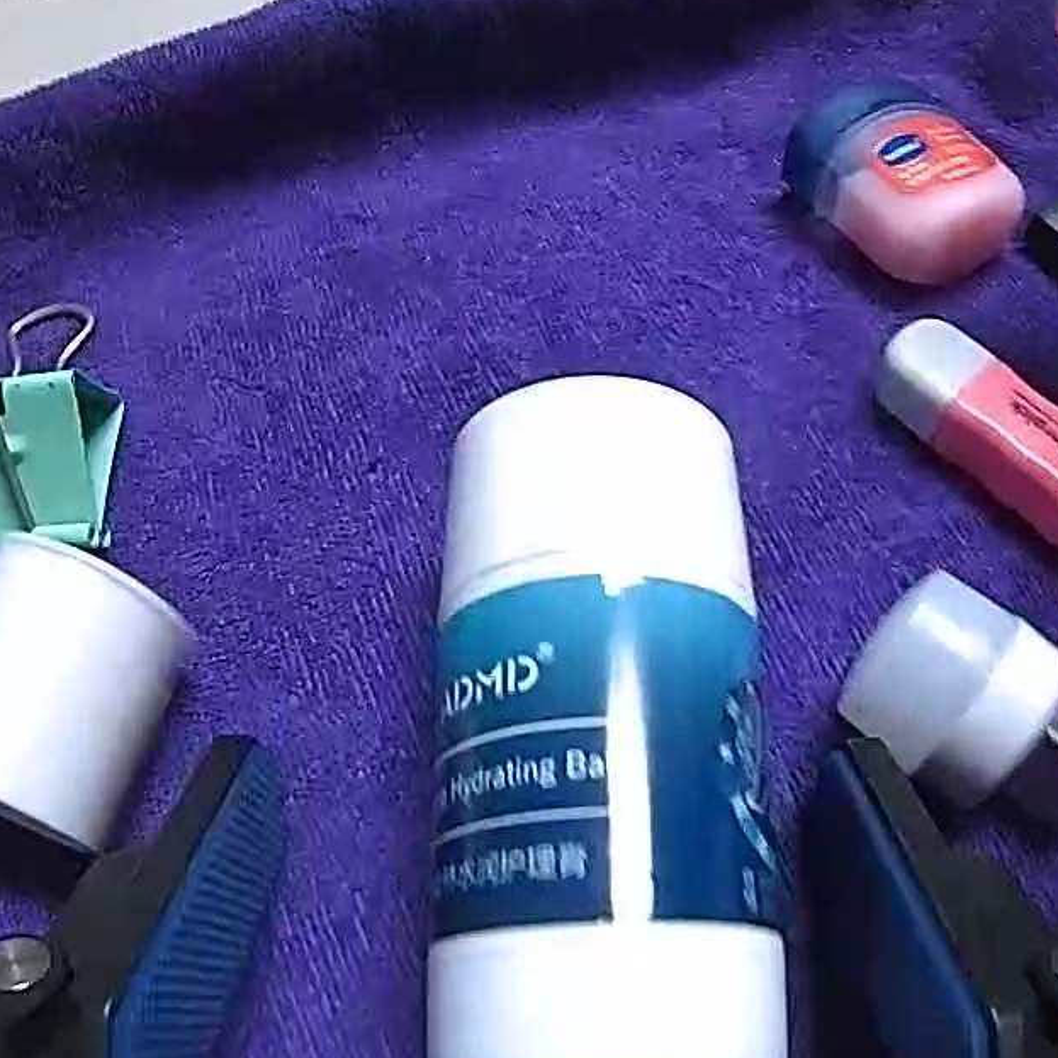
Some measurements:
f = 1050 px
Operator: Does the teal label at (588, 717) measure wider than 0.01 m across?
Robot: Yes
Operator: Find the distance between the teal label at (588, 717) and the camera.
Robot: 9.5 cm
